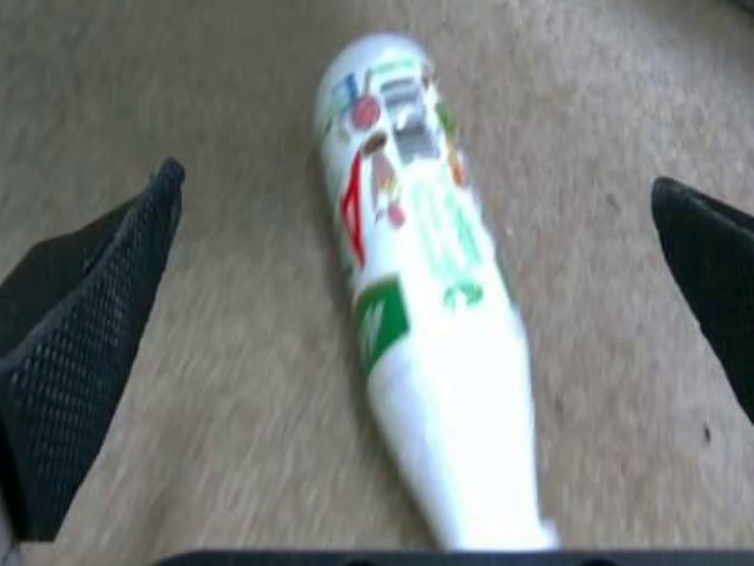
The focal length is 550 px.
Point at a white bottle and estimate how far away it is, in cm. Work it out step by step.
Pixel: (445, 352)
Endpoints: (355, 312), (504, 283)
Size in the image = √((504 − 355)² + (312 − 283)²) = 152 px
Real size ≈ 4.9 cm
Depth = focal length × real size / size in the image = 550 × 4.9 / 152 = 17.7 cm
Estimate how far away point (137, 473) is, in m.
0.158
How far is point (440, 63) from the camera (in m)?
0.276
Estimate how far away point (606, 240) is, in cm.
25.8
